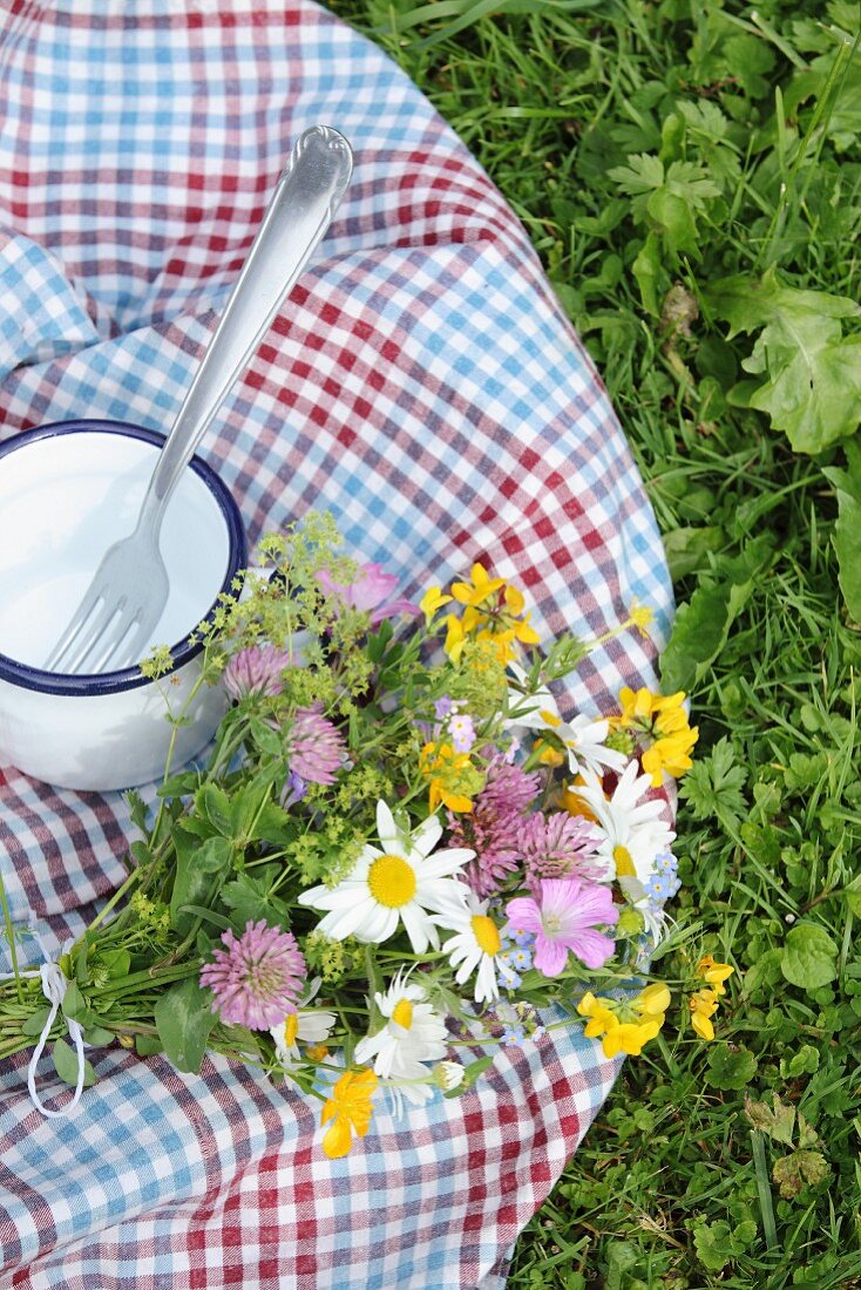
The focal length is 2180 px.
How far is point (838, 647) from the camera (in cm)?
81.9
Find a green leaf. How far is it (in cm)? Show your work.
Location: (184, 1023)
Endpoints: (187, 978), (187, 1071)
Span in pixels = 1071 - 978 = 93 px
Physical span ≈ 2.7 cm
Depth = focal length × physical span / span in pixels = 2180 × 2.7 / 93 = 63.3 cm
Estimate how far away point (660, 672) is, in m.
0.762
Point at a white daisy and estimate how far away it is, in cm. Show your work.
Location: (394, 887)
Endpoints: (319, 929), (467, 848)
Span in pixels = √((467 - 319)² + (929 - 848)²) = 169 px
Physical span ≈ 4.8 cm
Depth = focal length × physical span / span in pixels = 2180 × 4.8 / 169 = 61.9 cm
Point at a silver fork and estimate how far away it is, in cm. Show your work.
Location: (222, 361)
Endpoints: (82, 671), (334, 133)
Span in pixels = √((334 - 82)² + (671 - 133)²) = 594 px
Physical span ≈ 18.8 cm
Depth = focal length × physical span / span in pixels = 2180 × 18.8 / 594 = 69.0 cm
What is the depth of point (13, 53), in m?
0.817
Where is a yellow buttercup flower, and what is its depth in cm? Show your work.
Location: (658, 731)
Endpoints: (626, 685), (682, 774)
Span in pixels = √((682 - 626)² + (774 - 685)²) = 105 px
Physical span ≈ 3.3 cm
Depth = focal length × physical span / span in pixels = 2180 × 3.3 / 105 = 68.5 cm
